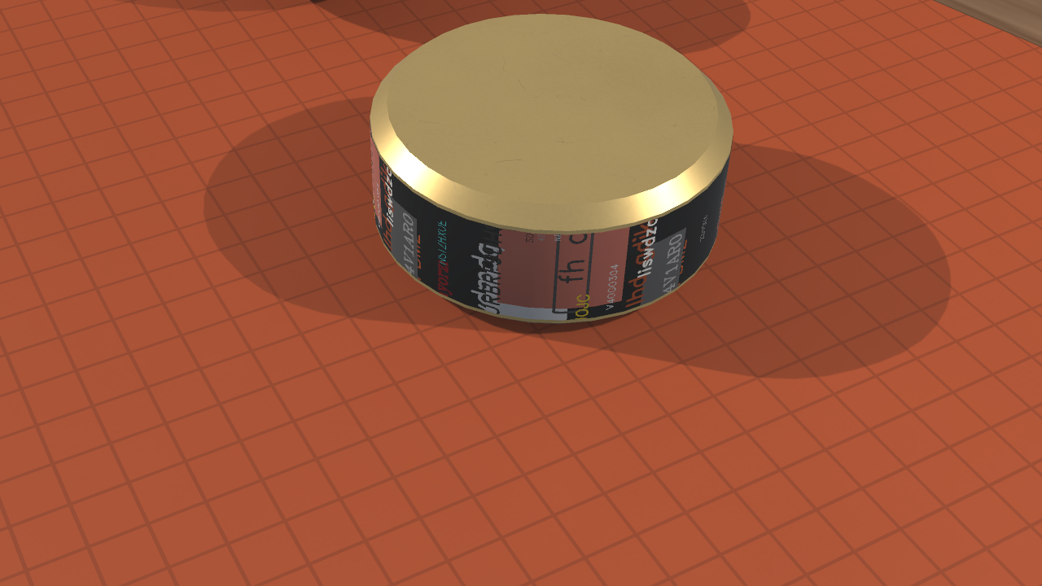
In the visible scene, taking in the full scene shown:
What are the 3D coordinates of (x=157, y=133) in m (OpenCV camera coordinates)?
(-0.096, -0.042, 0.374)

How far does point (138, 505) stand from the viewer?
282 millimetres

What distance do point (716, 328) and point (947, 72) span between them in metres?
0.14

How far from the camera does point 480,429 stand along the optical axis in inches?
11.83

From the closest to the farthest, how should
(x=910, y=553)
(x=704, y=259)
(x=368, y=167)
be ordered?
(x=910, y=553)
(x=704, y=259)
(x=368, y=167)

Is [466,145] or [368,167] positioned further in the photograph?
[368,167]

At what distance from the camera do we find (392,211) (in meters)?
0.32

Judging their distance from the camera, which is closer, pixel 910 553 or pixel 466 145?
pixel 910 553

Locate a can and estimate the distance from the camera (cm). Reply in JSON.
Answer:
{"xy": [549, 167], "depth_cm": 31.1}

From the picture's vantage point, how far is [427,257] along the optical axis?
0.32 metres

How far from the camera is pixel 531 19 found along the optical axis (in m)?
0.36

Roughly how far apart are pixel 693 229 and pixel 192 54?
0.17m

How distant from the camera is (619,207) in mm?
304

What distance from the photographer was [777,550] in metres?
0.28

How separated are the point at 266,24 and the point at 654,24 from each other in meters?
0.11

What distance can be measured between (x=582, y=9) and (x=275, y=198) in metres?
0.12

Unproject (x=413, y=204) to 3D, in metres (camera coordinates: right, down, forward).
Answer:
(-0.024, -0.020, 0.313)

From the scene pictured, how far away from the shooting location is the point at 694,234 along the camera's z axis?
1.057ft
